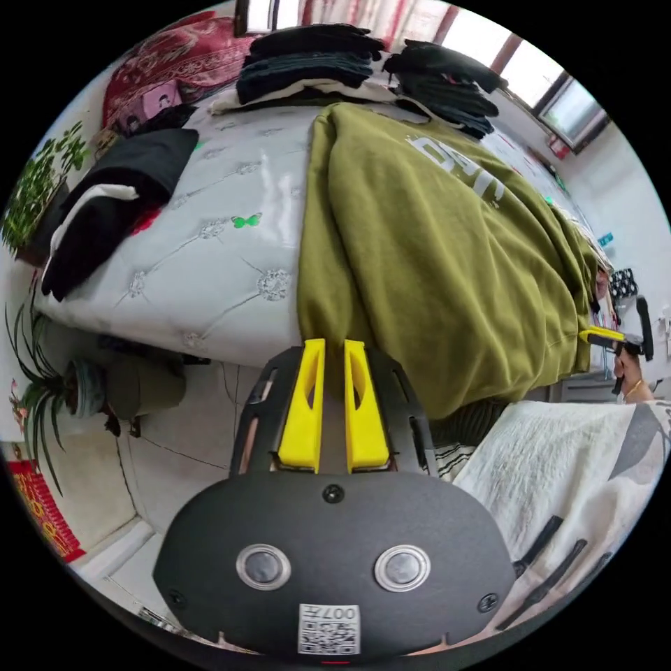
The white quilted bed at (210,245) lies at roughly 0.207 m from the camera.
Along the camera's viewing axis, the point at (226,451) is 0.983 m out.
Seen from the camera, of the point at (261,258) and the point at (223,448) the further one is the point at (223,448).
